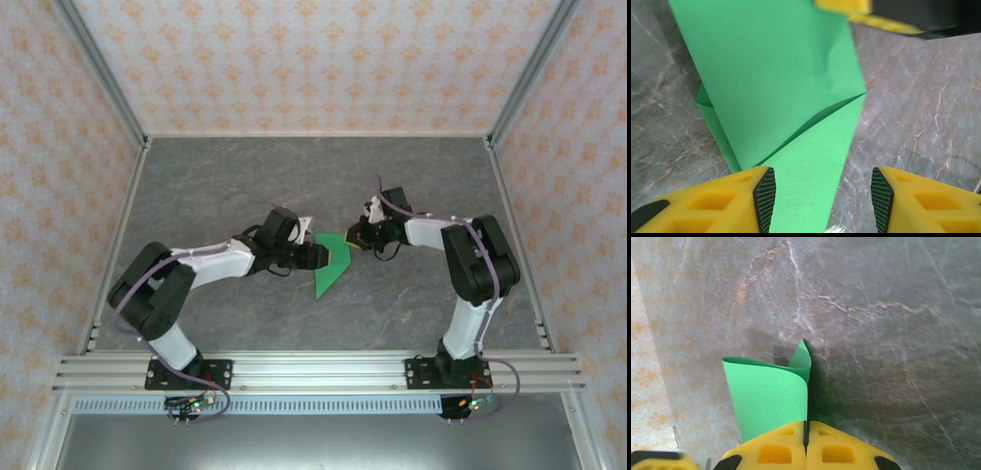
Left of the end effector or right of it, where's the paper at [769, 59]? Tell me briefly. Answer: Left, I think.
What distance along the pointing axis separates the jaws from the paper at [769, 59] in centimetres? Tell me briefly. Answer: Approximately 6 centimetres.
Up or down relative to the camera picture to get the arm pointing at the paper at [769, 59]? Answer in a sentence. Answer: The answer is up.
